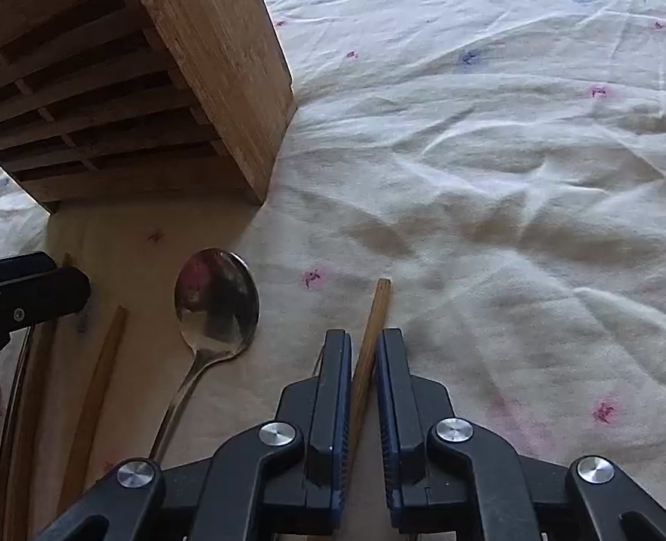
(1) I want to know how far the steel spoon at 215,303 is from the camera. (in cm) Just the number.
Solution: 13.8
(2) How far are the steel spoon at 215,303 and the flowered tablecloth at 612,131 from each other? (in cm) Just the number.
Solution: 15.0
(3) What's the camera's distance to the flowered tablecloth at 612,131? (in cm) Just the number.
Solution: 14.0
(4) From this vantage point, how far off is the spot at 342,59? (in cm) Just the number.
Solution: 20.5
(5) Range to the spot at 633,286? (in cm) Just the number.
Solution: 11.3
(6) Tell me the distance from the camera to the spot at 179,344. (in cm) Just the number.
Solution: 15.0
